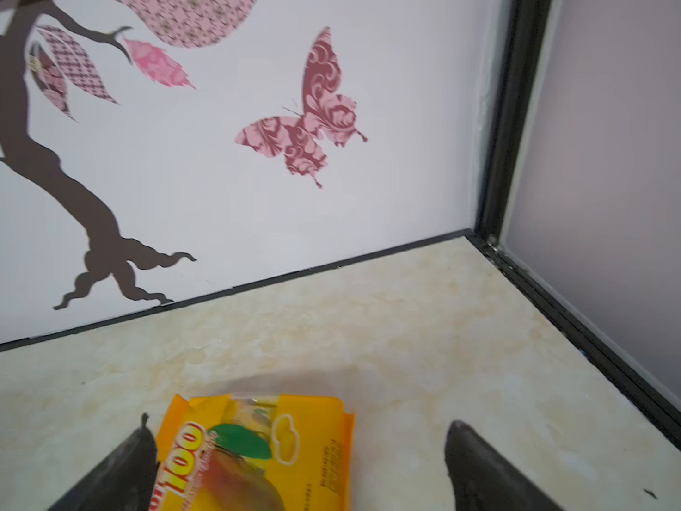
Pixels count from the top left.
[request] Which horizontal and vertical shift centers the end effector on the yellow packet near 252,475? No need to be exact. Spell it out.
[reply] One inch to the left and six inches down.
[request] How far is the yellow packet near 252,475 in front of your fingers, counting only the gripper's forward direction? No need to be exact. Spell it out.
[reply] Three inches.
